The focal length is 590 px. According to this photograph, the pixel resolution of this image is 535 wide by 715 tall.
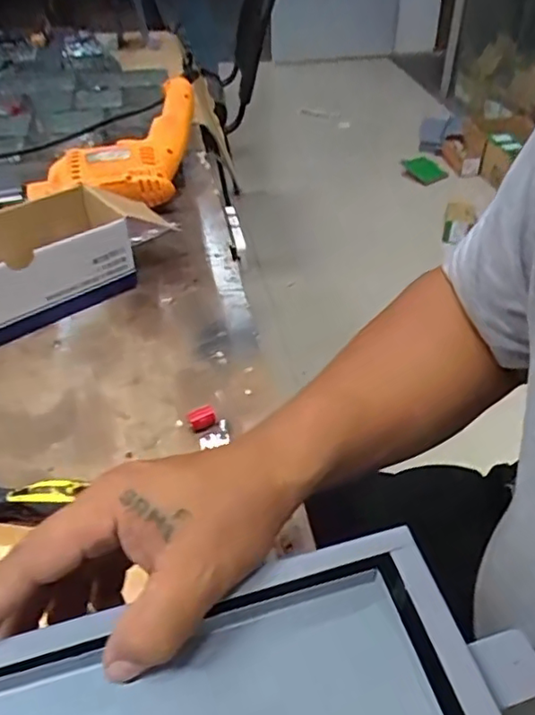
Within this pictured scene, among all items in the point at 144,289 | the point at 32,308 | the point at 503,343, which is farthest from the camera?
the point at 144,289

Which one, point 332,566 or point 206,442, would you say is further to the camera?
point 206,442

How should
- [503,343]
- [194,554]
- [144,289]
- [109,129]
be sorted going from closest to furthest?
[194,554]
[503,343]
[144,289]
[109,129]

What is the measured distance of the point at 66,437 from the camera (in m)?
0.50

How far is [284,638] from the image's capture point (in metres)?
0.28

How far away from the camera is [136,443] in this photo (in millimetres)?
485

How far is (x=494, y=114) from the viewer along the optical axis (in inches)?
101.78

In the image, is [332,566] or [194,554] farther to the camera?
[332,566]

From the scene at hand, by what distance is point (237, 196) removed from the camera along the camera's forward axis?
2.11m

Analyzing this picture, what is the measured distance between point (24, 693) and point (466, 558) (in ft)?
1.18

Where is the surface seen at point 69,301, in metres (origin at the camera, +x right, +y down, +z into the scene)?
(-0.196, -0.054, 0.601)

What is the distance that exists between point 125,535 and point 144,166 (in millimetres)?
572

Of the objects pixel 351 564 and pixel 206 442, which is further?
pixel 206 442

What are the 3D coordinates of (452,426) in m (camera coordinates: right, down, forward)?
(0.133, 0.050, 0.417)

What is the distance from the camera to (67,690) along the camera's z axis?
0.26 metres

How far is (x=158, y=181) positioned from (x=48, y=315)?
0.777 ft

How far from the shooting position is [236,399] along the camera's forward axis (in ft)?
1.72

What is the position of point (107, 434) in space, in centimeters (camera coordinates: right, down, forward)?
(-13.1, 6.4, 49.1)

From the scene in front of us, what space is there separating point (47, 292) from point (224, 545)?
0.40 meters

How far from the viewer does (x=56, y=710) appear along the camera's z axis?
0.848ft

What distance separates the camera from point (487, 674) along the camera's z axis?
25.7 centimetres

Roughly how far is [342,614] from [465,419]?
0.19 meters

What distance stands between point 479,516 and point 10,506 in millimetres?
382
